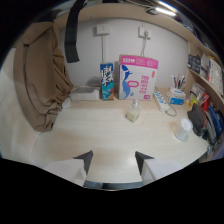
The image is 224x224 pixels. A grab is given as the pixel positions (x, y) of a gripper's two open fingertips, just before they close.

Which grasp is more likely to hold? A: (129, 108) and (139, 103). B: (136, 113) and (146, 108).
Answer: A

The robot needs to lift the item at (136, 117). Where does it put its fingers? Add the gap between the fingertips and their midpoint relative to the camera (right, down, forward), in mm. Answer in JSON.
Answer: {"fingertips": [[129, 102], [141, 109]], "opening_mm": 70, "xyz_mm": [106, -30, 383]}

